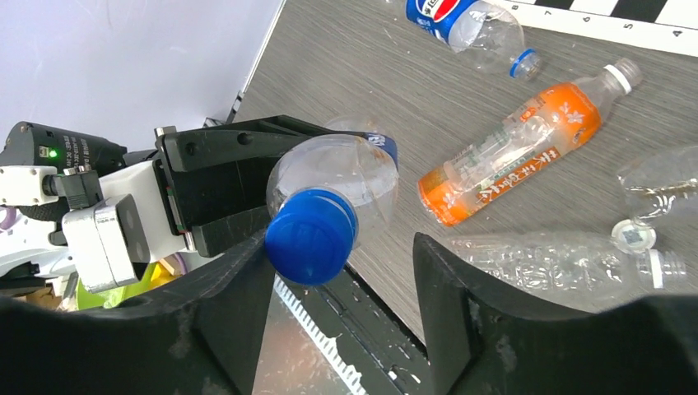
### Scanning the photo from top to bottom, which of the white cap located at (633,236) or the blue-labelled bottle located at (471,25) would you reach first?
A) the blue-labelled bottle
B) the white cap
A

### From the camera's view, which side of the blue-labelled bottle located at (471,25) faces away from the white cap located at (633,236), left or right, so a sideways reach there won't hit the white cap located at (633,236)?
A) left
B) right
A

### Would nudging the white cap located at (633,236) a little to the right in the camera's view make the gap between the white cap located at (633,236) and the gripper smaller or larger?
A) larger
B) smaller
A

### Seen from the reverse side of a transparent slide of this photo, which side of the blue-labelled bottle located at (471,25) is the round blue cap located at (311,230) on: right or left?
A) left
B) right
B

